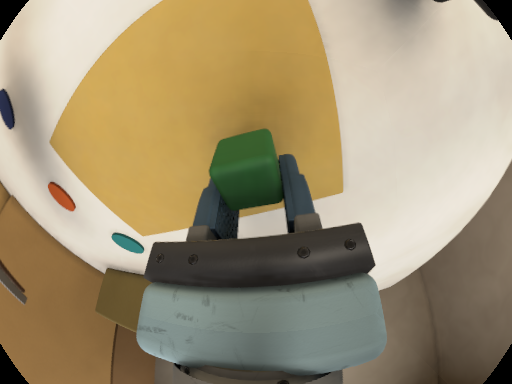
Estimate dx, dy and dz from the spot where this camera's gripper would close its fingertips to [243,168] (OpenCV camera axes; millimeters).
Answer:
(-7, -2, -48)

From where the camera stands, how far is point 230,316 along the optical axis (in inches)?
1.88

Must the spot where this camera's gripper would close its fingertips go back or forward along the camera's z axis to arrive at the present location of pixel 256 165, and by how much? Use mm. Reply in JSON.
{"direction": "back", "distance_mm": 50}

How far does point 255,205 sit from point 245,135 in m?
0.041

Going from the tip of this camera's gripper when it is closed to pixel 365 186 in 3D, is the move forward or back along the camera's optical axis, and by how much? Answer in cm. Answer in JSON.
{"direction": "forward", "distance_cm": 6.2}

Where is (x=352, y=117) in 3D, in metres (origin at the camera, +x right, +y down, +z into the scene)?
(0.085, -0.066, 0.133)

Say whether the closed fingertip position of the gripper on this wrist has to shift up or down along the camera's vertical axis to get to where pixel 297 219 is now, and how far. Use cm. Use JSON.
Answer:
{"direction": "down", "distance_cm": 2.1}

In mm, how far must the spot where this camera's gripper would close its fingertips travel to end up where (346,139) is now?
95

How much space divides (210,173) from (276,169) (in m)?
0.032

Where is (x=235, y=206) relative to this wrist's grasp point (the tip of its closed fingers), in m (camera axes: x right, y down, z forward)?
(-0.013, 0.018, -0.029)

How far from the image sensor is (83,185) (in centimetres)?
19.2

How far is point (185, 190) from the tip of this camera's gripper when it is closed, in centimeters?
10.3

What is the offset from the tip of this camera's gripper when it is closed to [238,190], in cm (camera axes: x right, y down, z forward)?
(-1.0, 0.8, -3.8)

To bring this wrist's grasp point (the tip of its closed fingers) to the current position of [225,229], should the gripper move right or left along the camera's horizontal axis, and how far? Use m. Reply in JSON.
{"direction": "left", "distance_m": 0.018}

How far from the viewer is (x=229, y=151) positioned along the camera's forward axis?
0.091 meters

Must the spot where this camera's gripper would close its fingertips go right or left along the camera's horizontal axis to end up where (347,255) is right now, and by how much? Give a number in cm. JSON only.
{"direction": "right", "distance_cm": 3.1}

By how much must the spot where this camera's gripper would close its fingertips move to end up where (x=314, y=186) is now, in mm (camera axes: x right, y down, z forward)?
(63, 3, 58)

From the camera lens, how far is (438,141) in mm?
134

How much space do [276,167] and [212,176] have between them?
3.2cm

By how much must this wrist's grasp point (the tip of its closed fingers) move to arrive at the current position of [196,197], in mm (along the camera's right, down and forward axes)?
(-71, 16, 71)
